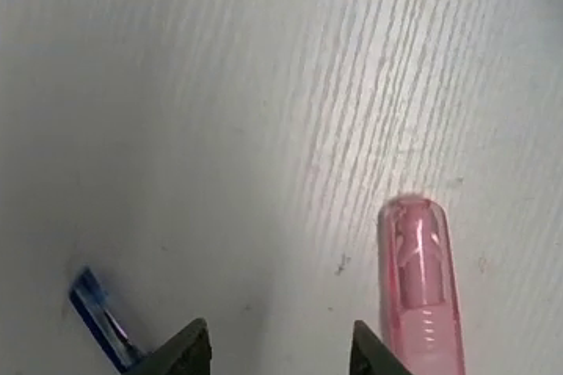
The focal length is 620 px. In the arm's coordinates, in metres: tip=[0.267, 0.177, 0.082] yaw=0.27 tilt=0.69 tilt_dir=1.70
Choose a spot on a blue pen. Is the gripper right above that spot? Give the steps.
Blue pen: pixel (88, 297)
Where the gripper would land: (263, 274)
Gap right in the image ≈ -0.060 m
Gap up in the image ≈ -0.006 m
Image right, in the arm's axes = (cos(yaw), sin(yaw)) = (cos(0.27), sin(0.27)) = (0.964, 0.267)
Image up, in the arm's axes = (-sin(yaw), cos(yaw)) = (-0.267, 0.964)
Move = gap right × image right + gap up × image up = -0.060 × (0.964, 0.267) + (-0.006) × (-0.267, 0.964) = (-0.056, -0.022) m
Goal = tip + move = (0.267, 0.177) + (-0.056, -0.022) = (0.211, 0.155) m
Distance to move = √((-0.056)² + (-0.022)²) = 0.060 m
Lined up (within 0.02 m)? 0.060 ≥ 0.02, so no
